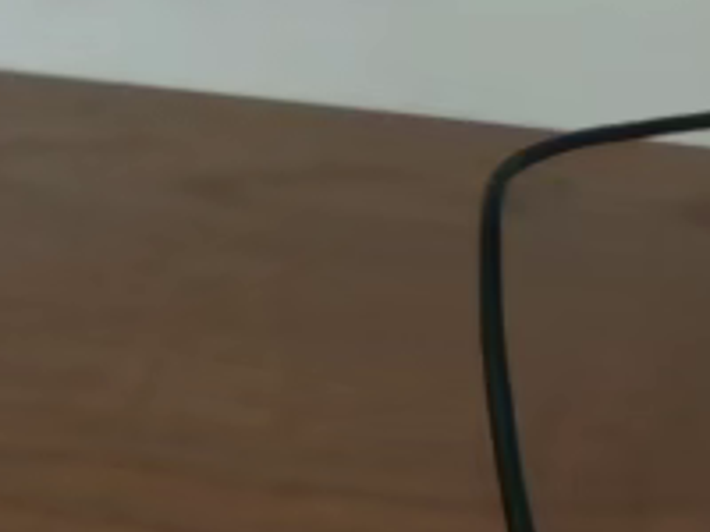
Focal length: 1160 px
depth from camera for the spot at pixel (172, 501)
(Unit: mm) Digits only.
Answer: 356
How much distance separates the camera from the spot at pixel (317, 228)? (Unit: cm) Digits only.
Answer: 50.4
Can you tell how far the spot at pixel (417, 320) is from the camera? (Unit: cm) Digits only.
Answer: 44.3
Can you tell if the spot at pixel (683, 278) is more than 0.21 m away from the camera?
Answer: Yes.
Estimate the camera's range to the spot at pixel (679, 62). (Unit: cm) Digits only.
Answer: 58.9
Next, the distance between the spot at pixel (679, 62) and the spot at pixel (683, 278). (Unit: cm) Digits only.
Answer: 16.5
